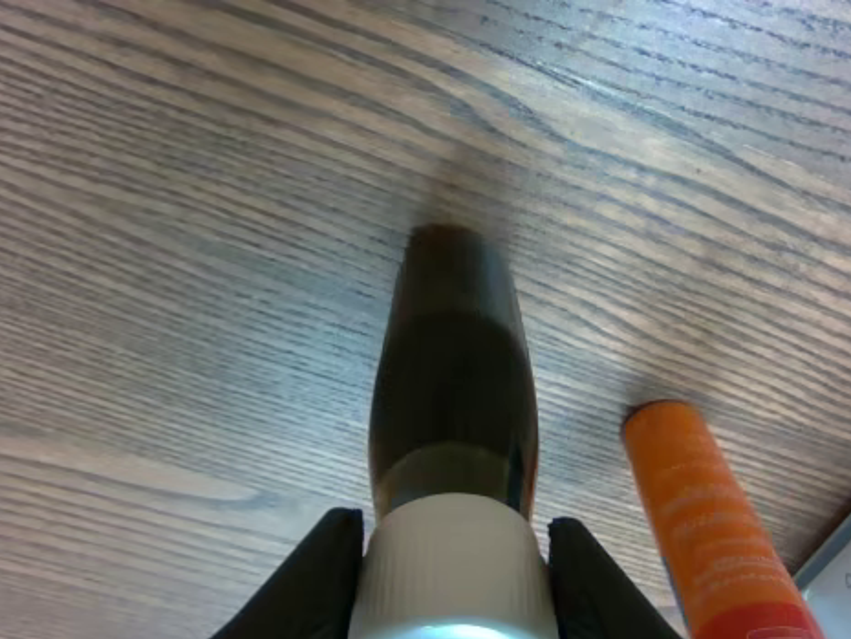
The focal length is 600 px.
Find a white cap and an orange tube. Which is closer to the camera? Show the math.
White cap: at (452, 592), depth ≈ 7.0 cm
Orange tube: at (749, 616), depth ≈ 12.8 cm
Comparison: 7.0 < 12.8
Closer: white cap
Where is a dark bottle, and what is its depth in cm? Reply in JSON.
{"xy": [452, 422], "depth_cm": 10.0}
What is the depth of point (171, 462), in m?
0.209
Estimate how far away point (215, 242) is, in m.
0.168
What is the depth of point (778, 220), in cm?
16.0
